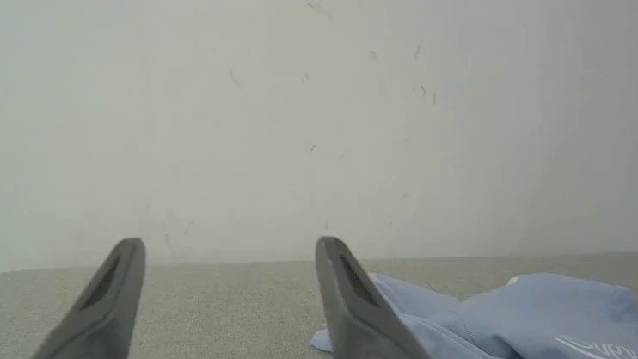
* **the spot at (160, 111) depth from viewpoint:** 60.7 centimeters
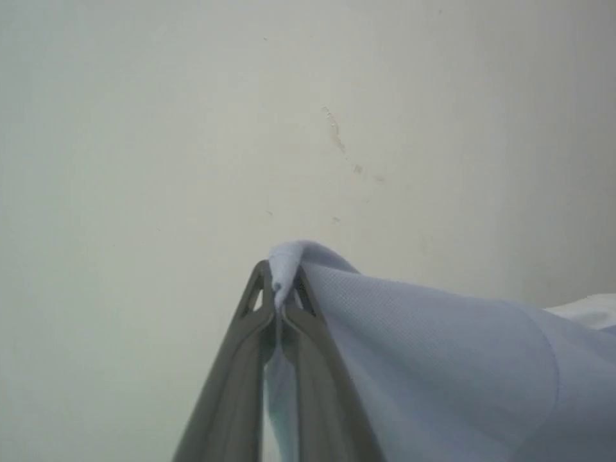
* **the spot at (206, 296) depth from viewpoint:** 54.5 centimeters
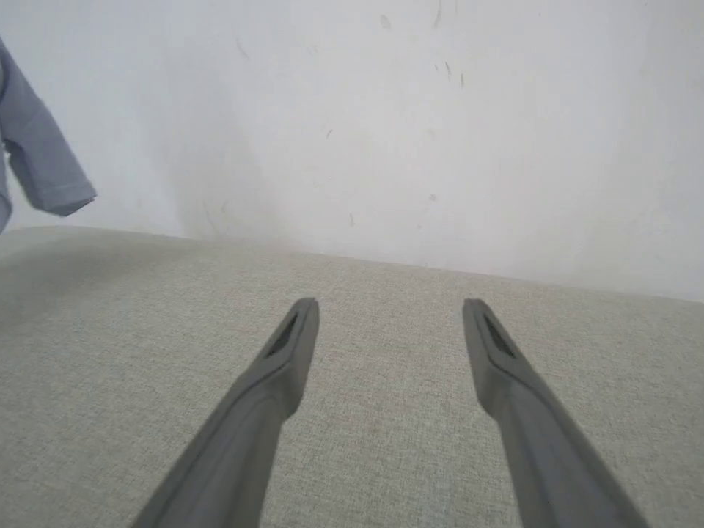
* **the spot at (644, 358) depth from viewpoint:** 25.3 centimeters
